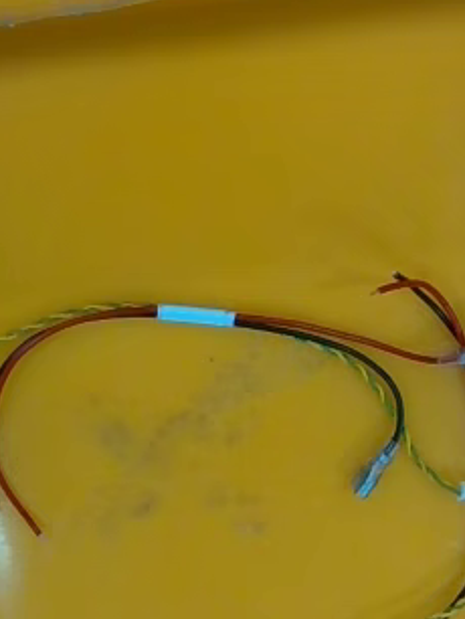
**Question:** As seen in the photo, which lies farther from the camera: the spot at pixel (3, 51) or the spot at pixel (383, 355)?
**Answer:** the spot at pixel (383, 355)

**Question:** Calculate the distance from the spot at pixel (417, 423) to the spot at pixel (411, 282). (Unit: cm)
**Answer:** about 4.9 cm

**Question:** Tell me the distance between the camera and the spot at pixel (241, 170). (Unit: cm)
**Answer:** about 22.4 cm

